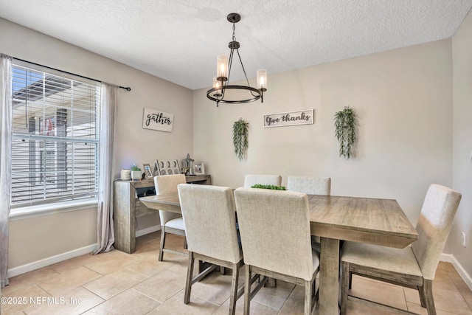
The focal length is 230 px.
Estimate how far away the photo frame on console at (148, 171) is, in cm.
352.3
